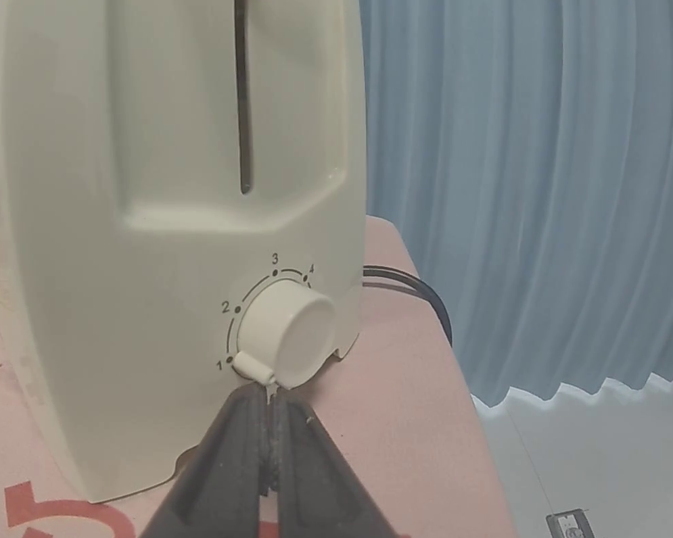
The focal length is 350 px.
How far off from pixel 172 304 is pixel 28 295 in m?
0.032

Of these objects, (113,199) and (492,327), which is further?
(492,327)

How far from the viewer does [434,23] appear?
2.285ft

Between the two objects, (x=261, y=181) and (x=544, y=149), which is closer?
(x=261, y=181)

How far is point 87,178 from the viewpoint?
0.055 metres

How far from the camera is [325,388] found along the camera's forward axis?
137 mm

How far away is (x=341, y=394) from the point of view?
0.446 ft

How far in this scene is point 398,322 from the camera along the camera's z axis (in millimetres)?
186

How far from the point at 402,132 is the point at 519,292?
0.557m

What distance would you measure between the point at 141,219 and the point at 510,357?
1.132 meters

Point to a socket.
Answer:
(572, 531)

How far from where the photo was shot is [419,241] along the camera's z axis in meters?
0.924

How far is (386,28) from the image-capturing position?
712 mm

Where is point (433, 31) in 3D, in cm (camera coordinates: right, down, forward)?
(24.8, -54.1, 70.4)

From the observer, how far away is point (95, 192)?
0.057m

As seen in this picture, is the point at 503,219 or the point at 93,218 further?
the point at 503,219

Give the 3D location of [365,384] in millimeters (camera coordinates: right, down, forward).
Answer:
(12, 47, 142)

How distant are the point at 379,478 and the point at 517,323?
1026 millimetres
